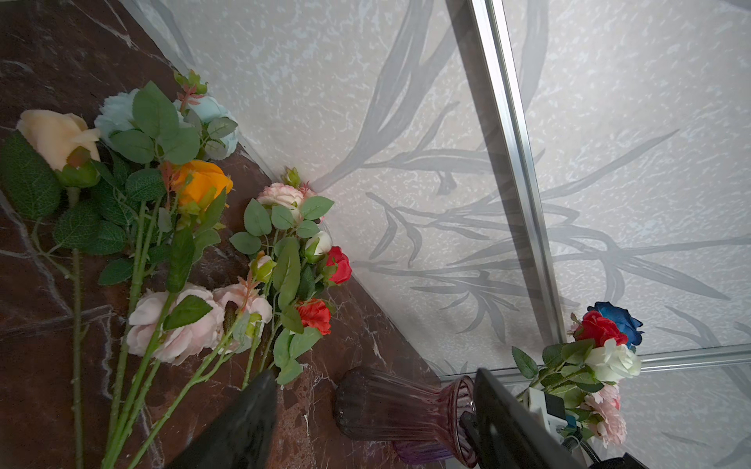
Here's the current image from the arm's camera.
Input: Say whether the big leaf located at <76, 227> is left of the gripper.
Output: yes
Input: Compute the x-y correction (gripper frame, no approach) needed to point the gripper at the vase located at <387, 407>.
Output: right by 1.0 inches and down by 12.9 inches
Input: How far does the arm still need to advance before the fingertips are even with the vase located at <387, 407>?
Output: 7.6 inches
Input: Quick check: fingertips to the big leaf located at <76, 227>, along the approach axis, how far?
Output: 5.7 inches
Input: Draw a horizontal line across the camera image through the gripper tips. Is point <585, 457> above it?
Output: no
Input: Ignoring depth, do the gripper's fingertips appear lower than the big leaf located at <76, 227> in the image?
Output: yes
